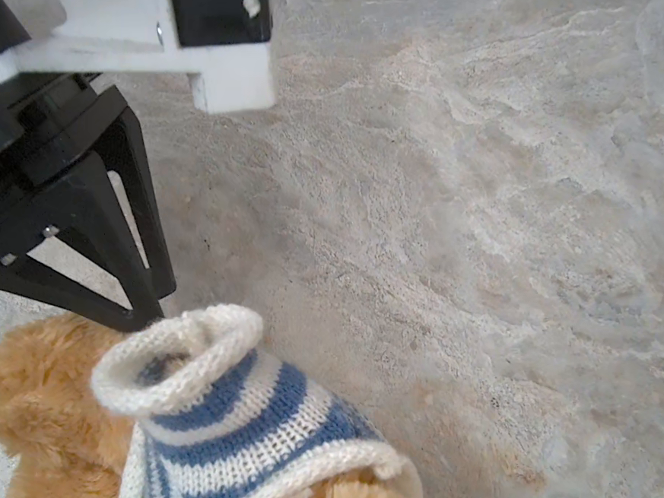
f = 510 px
Q: Guess how far the spot at [528, 462] is from the lens. (Unit: mm) Leave out the unit.
A: 283
Q: between the spot at [420, 408] and the spot at [306, 186] which is further from camera
A: spot at [306, 186]
Q: From the camera's viewpoint, is the spot at [233, 465] closer in than the spot at [657, 84]? True or false?
A: True.
Q: How far away from the viewer does the spot at [432, 449] sit in mm? Leave out the unit.
A: 285
Q: In this picture, how far from the camera is the spot at [24, 149] in mm? Leave out the unit.
A: 186
